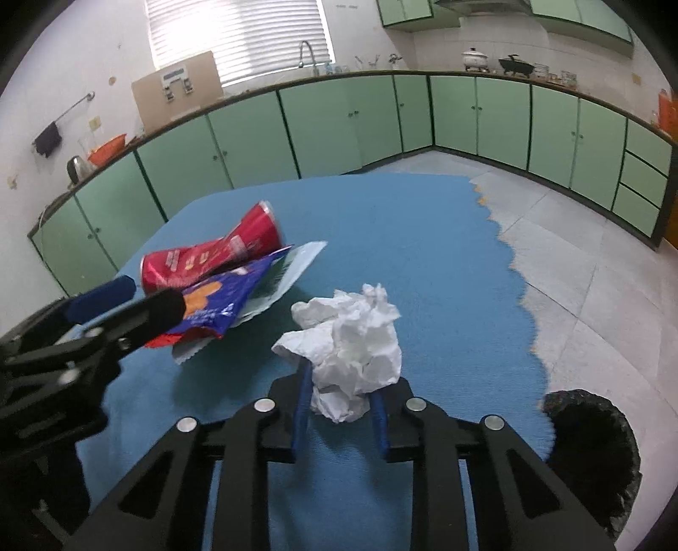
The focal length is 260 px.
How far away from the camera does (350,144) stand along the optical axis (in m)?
1.618

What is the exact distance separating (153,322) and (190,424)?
4.7 cm

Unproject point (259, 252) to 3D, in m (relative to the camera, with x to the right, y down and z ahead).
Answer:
(-0.069, -0.032, 0.216)

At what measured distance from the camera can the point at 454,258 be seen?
0.197 meters

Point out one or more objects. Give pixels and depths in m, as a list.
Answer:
- crumpled white tissue (351,352): 0.098 m
- wrapper (220,301): 0.134 m

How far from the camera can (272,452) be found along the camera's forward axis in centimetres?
6.4

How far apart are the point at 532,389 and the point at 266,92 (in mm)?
1663

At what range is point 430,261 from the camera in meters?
0.202

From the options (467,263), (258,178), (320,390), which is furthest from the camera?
(258,178)

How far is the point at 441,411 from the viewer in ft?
0.241

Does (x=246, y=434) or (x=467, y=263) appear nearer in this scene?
(x=246, y=434)

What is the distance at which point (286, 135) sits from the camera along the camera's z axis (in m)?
1.367

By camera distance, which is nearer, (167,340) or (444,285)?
(167,340)

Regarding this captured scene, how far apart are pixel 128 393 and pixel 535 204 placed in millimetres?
1815

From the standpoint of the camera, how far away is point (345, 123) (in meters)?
1.509

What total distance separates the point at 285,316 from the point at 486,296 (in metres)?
0.148

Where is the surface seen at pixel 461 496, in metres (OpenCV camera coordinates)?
(0.028, 0.047, 0.040)

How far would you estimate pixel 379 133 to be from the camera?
1692 millimetres
